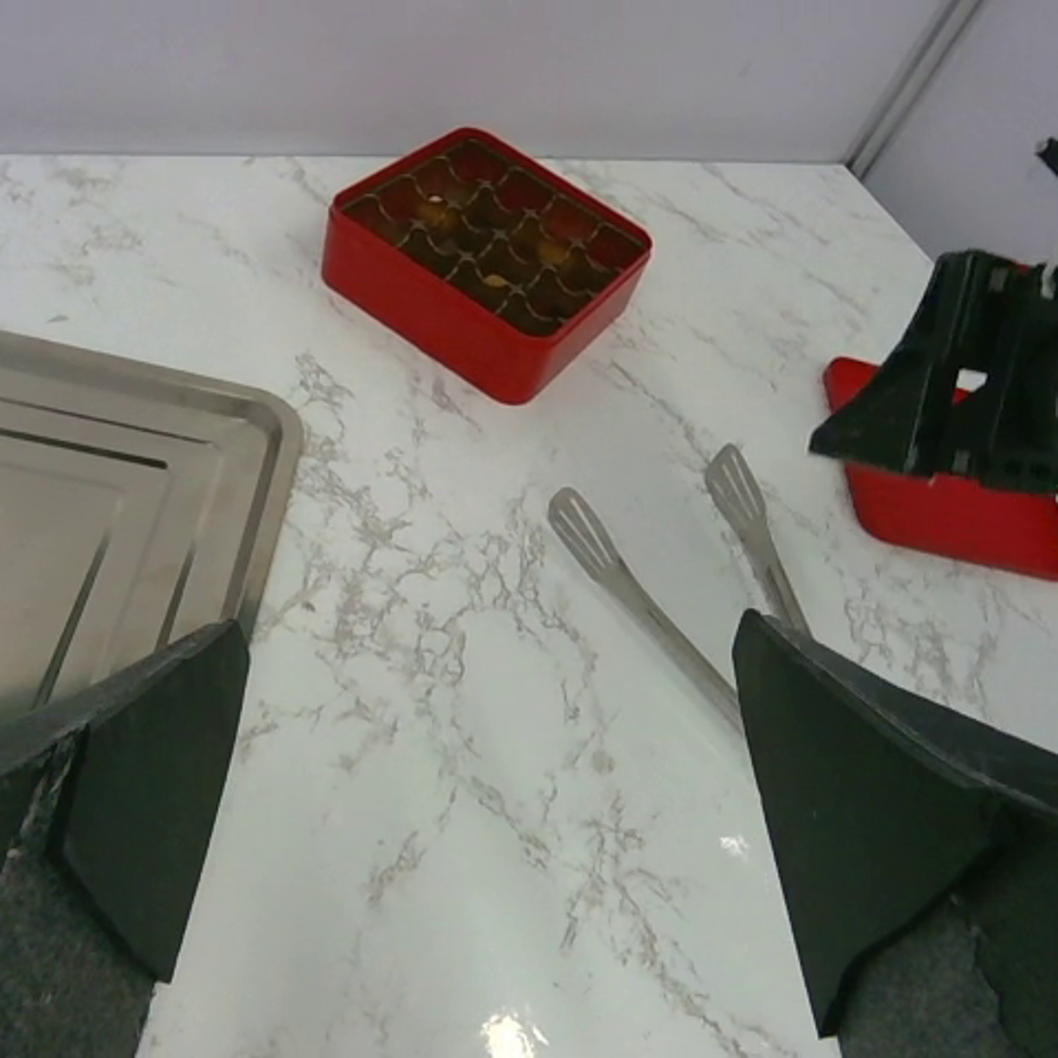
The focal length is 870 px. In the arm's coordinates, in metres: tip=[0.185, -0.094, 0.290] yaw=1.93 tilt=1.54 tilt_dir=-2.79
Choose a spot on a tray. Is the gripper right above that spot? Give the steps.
Tray: at (14, 512)
Going straight down, the gripper lands at: (326, 969)
Gap right in the picture ~ -0.187 m
Gap up in the picture ~ 0.207 m
Picture right, in the arm's axes = (cos(yaw), sin(yaw)) = (cos(1.93), sin(1.93)) = (-0.352, 0.936)
Picture up, in the arm's axes = (-sin(yaw), cos(yaw)) = (-0.936, -0.352)
Move = gap right * picture right + gap up * picture up = -0.187 * (-0.352, 0.936) + 0.207 * (-0.936, -0.352) = (-0.128, -0.248) m
Target = tip + move = (0.185, -0.094) + (-0.128, -0.248) = (0.057, -0.342) m
Distance to move = sqrt((-0.128)**2 + (-0.248)**2) = 0.279 m
Lined up (within 0.02 m)? 0.279 >= 0.02, so no
